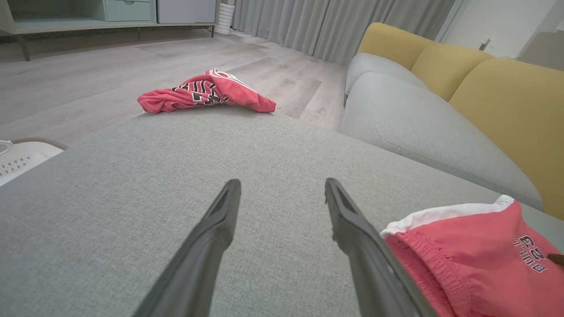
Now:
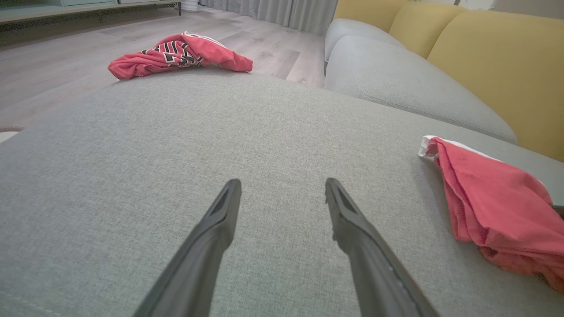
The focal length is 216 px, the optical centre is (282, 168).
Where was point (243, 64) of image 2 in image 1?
[267, 106]
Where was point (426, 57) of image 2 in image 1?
[448, 100]
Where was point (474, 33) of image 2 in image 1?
[499, 82]
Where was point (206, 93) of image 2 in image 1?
[227, 138]
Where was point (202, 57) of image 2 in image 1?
[227, 98]
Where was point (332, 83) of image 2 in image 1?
[352, 120]
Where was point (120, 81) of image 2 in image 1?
[146, 114]
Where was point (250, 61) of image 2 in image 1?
[273, 103]
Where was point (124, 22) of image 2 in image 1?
[160, 39]
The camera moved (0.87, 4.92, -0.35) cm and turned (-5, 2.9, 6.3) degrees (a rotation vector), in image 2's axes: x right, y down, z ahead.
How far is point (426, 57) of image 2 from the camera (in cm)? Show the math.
Same point in image 1: (448, 100)
Lens distortion: small
Without the rotation = (448, 100) rotated by (5, -2.9, -6.3) degrees = (427, 64)
Shift in y = 64 - 57 = 7 px, too small to triangulate
Estimated depth ≈ 143.4 cm
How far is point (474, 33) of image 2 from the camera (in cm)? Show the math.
Same point in image 1: (499, 82)
Lens distortion: too large to triangulate
Estimated depth ≈ 101.0 cm
